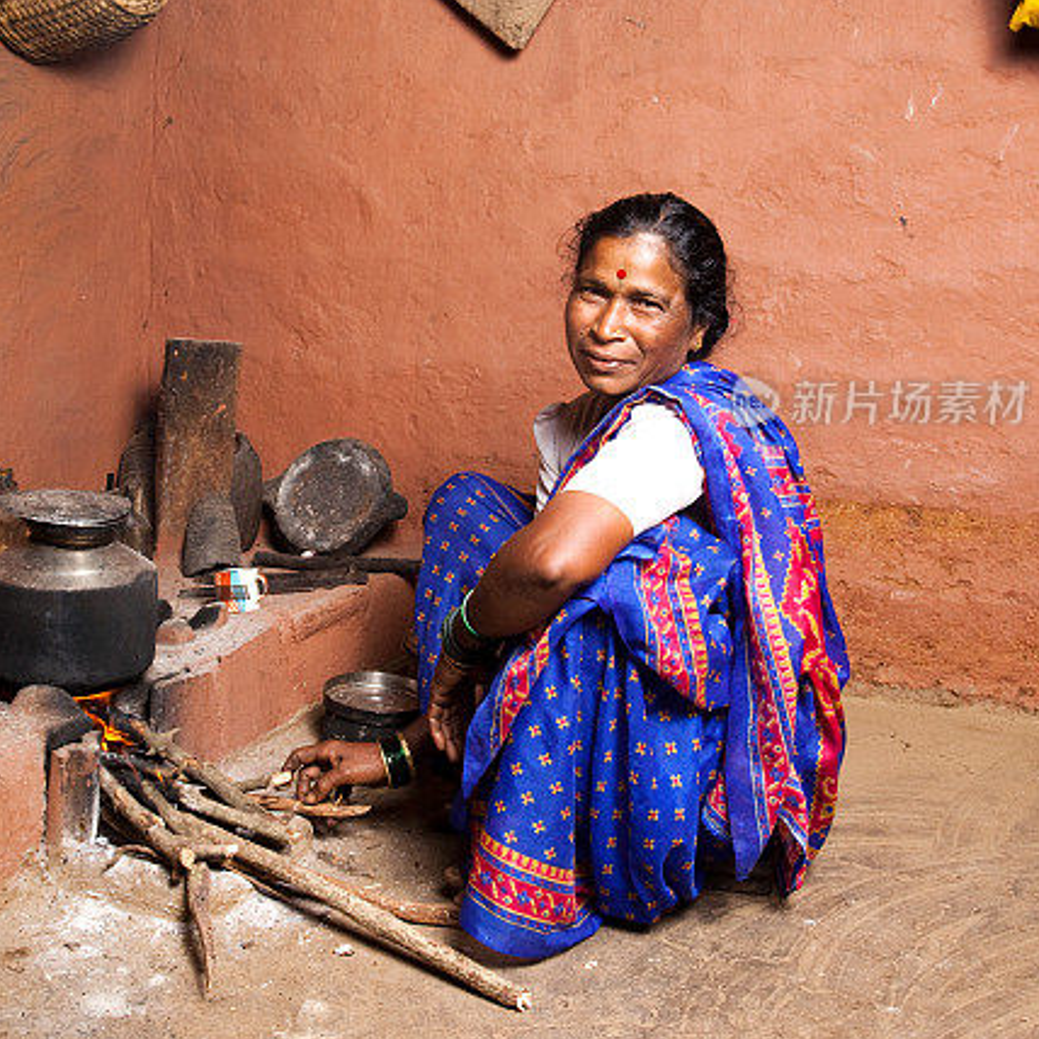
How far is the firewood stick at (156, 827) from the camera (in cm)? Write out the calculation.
Edge pixels: (99, 784), (232, 861)
Real size ≈ 26.8 cm
Size in the image = √((232 - 99)² + (861 - 784)²) = 154 px
Focal length ≈ 1270 px
Distance = focal length · real size / size in the image = 1270 · 26.8 / 154 = 221.0 cm
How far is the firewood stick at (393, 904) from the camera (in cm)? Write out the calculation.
Edge pixels: (344, 889), (458, 909)
Real size ≈ 19.4 cm
Size in the image = √((458 - 344)² + (909 - 889)²) = 116 px
Distance = focal length · real size / size in the image = 1270 · 19.4 / 116 = 212.4 cm
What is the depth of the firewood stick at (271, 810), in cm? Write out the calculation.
Edge pixels: (183, 796), (363, 818)
Real size ≈ 34.7 cm
Size in the image = √((363 - 183)² + (818 - 796)²) = 181 px
Distance = focal length · real size / size in the image = 1270 · 34.7 / 181 = 243.5 cm
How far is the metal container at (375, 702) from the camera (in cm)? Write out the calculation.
Edge pixels: (321, 706), (418, 706)
Real size ≈ 20.2 cm
Size in the image = 418 - 321 = 97 px
Distance = focal length · real size / size in the image = 1270 · 20.2 / 97 = 264.5 cm
